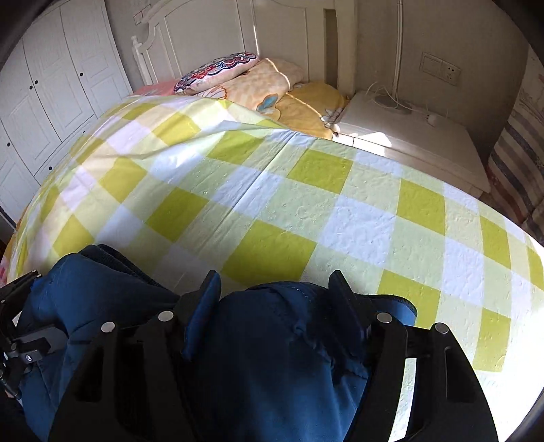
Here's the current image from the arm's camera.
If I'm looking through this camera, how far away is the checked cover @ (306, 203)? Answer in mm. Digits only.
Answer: 193
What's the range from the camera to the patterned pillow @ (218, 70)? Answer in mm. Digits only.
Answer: 595
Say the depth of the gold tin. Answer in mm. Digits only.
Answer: no gold tin visible
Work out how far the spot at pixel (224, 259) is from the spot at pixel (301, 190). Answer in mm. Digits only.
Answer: 98
